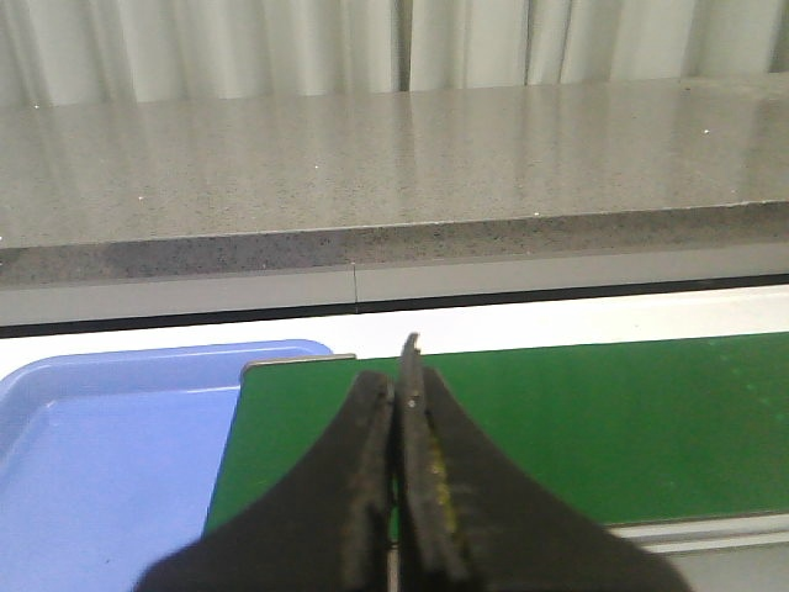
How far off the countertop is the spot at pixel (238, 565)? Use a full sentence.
Measured up from the countertop, the spot at pixel (238, 565) is at 0.180 metres.
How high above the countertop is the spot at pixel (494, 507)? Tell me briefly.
The spot at pixel (494, 507) is 0.176 metres above the countertop.
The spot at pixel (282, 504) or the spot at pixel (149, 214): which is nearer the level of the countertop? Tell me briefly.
The one that's lower is the spot at pixel (149, 214).
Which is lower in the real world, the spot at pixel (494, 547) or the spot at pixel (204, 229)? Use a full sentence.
Of the spot at pixel (494, 547) and the spot at pixel (204, 229), the spot at pixel (204, 229) is lower.
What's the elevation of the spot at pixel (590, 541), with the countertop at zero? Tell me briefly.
The spot at pixel (590, 541) is 0.178 metres above the countertop.
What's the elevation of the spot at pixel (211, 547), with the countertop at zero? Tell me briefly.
The spot at pixel (211, 547) is 0.178 metres above the countertop.
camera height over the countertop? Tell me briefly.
The camera is 0.233 metres above the countertop.
